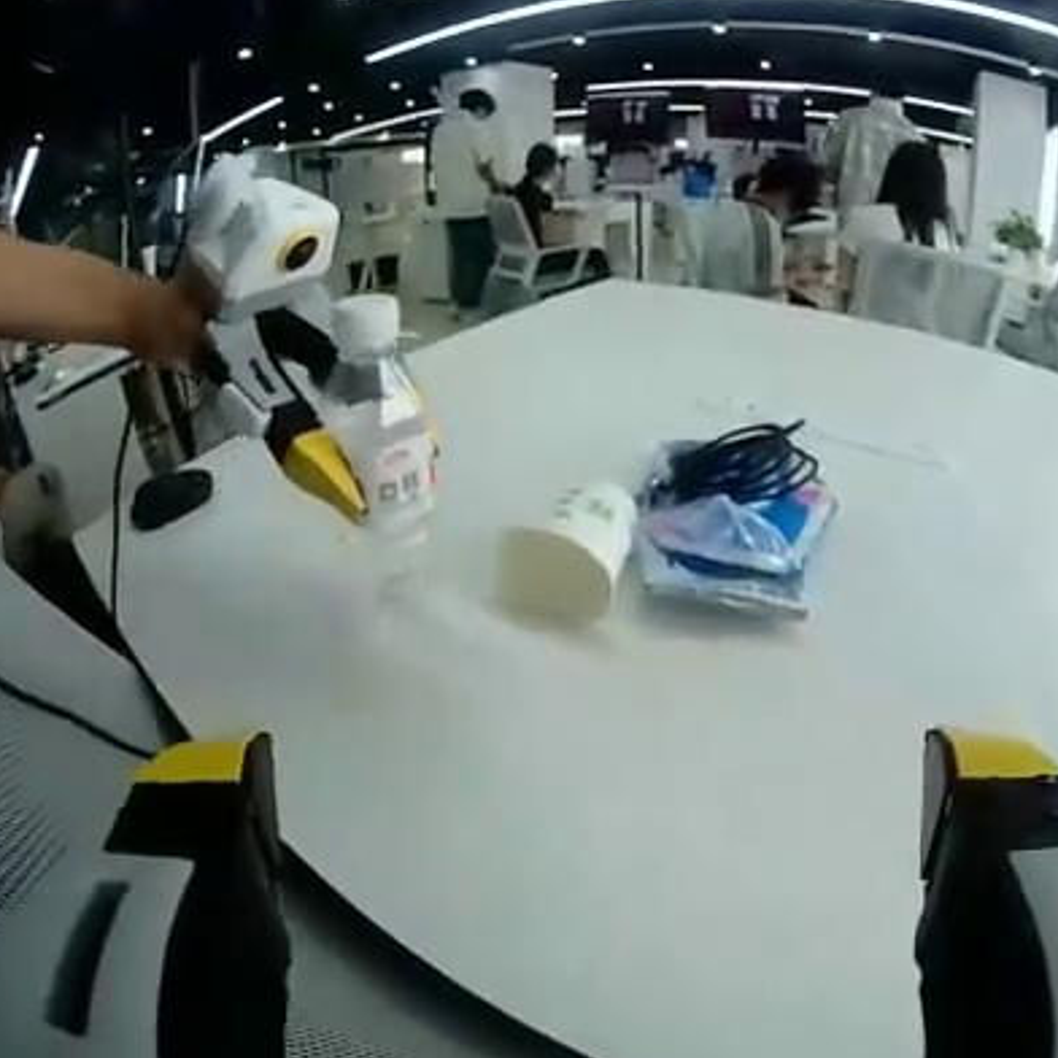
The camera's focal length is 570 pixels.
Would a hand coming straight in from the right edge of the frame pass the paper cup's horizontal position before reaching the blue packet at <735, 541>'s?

no

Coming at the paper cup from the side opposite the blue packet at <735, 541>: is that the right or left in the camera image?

left

